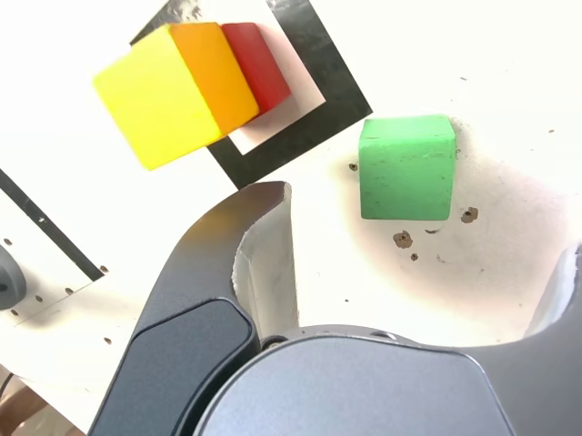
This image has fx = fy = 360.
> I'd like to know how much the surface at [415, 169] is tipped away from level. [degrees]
1°
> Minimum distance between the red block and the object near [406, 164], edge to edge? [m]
0.041m
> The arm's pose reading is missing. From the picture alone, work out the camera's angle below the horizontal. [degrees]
57°
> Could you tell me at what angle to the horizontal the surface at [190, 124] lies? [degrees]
1°
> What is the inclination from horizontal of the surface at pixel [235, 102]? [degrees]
90°
